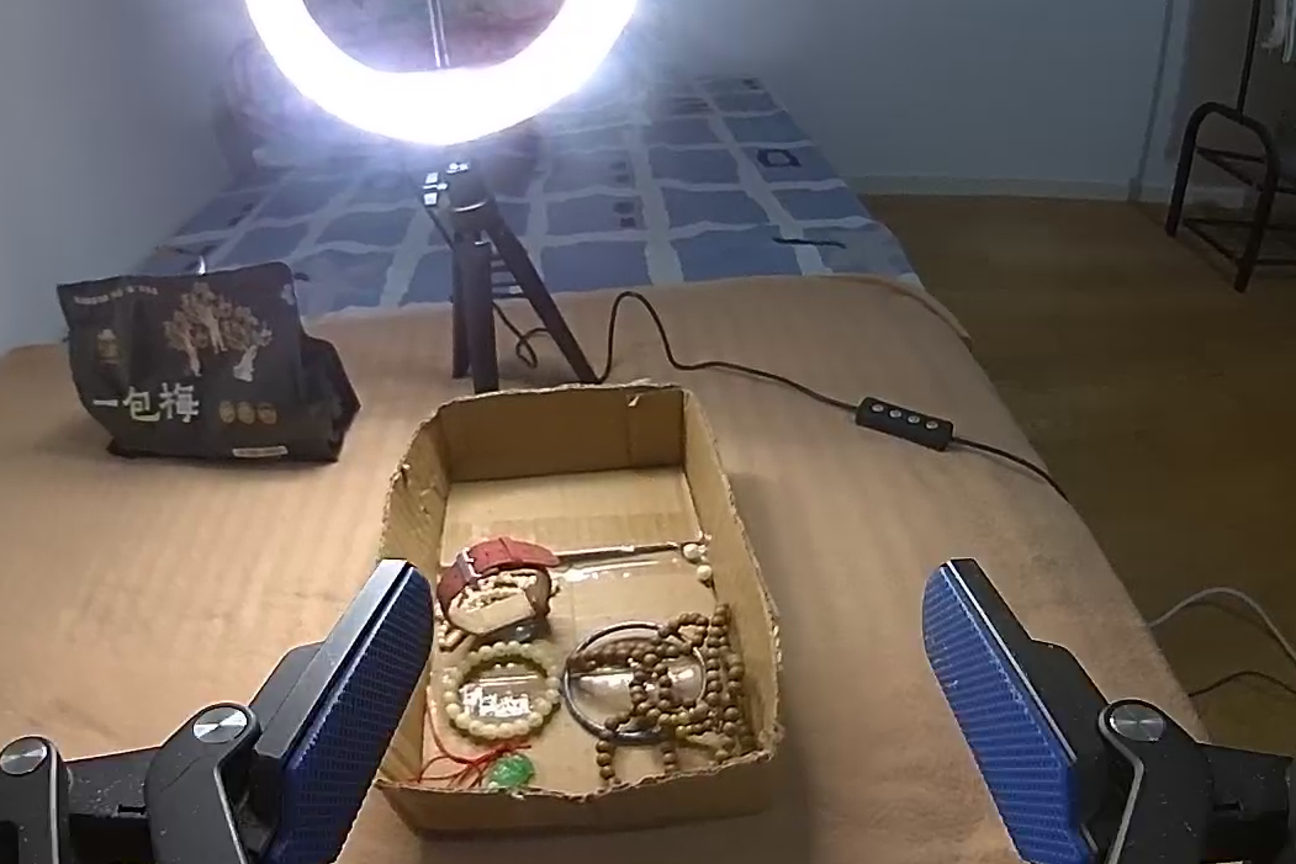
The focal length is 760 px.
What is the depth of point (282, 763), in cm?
6.6
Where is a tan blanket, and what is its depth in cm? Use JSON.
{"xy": [78, 595], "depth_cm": 37.4}
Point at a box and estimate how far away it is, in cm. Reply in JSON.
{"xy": [571, 805], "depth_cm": 25.4}
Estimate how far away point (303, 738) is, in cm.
7.1
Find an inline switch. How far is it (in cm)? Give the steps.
Pixel: (904, 425)
Edge pixels: (855, 408), (954, 439)
Size in pixels = √((954 − 855)² + (439 − 408)²) = 104 px
Actual size ≈ 7.4 cm
Depth = focal length × actual size ÷ size in pixels = 760 × 7.4 ÷ 104 = 54.1 cm
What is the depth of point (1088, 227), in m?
1.677
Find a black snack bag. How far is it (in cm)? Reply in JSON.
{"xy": [201, 367], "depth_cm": 47.0}
